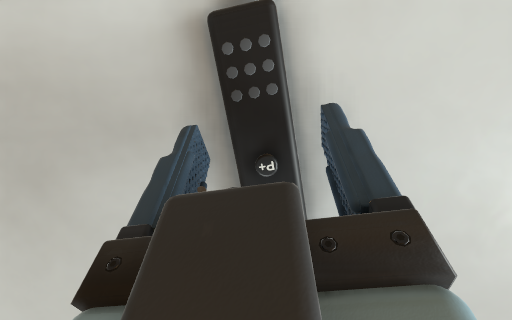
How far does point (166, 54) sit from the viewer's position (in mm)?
186

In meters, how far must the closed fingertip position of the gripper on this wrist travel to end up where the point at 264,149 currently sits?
0.023

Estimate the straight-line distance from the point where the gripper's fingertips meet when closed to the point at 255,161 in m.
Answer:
0.030

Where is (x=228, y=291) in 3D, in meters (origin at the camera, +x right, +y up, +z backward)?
(-0.004, -0.020, -0.040)

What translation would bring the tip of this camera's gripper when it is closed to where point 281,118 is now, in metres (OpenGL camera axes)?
(0.014, 0.012, -0.015)

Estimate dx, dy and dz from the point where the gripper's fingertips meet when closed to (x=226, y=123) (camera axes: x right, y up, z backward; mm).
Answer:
(-26, 12, -37)

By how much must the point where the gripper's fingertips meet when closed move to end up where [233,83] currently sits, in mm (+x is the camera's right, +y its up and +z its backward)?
(-18, 35, -12)

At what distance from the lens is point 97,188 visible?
0.716ft

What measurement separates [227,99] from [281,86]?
3.7 centimetres

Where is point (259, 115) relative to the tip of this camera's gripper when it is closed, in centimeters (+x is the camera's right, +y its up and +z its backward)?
(-0.1, 1.4, -1.6)

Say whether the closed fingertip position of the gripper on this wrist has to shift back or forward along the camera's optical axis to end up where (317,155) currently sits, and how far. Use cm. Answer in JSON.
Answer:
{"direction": "forward", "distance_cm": 3.7}

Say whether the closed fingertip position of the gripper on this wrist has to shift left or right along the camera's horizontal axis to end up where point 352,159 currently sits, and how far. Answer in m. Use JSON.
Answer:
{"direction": "right", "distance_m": 0.036}

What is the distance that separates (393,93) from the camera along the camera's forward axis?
179 millimetres

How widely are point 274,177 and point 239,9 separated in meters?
0.112

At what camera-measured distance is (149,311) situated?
0.130ft

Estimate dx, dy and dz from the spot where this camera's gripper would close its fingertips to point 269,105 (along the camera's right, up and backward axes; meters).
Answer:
(0.006, 0.021, -0.014)

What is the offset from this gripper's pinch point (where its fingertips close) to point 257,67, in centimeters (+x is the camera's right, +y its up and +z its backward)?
(-0.2, 4.4, -0.9)

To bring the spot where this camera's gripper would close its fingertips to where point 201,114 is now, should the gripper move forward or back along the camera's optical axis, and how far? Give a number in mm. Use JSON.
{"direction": "forward", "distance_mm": 37}

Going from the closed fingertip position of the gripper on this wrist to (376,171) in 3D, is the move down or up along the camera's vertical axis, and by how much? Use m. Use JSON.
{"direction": "down", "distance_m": 0.020}

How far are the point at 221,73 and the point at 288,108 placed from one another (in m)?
0.050
